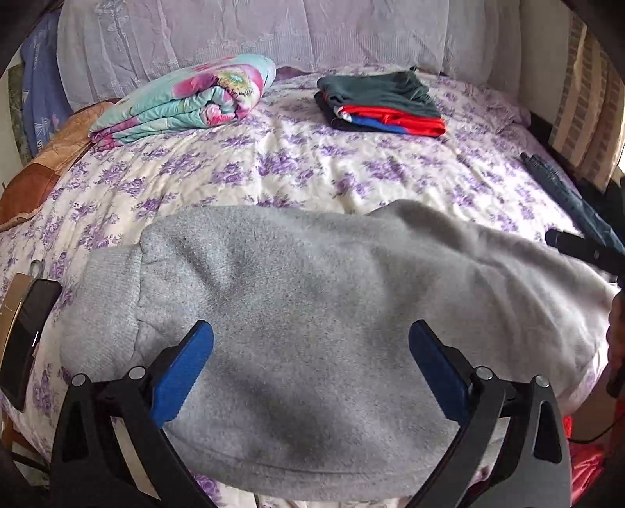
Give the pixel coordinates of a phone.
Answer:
(24, 336)

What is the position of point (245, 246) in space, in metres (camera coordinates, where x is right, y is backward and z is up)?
(-0.038, -0.138, 0.006)

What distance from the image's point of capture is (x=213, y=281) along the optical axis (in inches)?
4.94

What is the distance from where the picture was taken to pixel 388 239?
179mm

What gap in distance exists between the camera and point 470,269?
0.17 metres

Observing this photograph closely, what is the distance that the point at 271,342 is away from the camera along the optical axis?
0.407 feet

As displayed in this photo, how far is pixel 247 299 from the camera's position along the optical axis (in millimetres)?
130

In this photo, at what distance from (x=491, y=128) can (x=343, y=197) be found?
766 millimetres

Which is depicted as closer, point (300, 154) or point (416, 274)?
point (416, 274)

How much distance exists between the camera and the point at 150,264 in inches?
4.49

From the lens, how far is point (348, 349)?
0.425 feet

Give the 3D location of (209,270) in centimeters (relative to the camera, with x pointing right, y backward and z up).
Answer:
(-5.6, -12.5, -0.8)

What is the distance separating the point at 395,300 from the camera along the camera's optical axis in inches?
5.92

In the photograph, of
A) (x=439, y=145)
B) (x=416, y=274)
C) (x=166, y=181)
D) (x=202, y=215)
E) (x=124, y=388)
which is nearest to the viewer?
(x=124, y=388)

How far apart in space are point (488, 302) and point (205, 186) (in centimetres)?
30.3

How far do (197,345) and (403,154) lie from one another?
1.280ft

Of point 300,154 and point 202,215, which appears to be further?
point 300,154

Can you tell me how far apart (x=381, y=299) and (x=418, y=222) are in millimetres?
96

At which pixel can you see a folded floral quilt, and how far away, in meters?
[195, 98], 0.367 meters

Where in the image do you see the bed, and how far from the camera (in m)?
[313, 172], 0.298 m
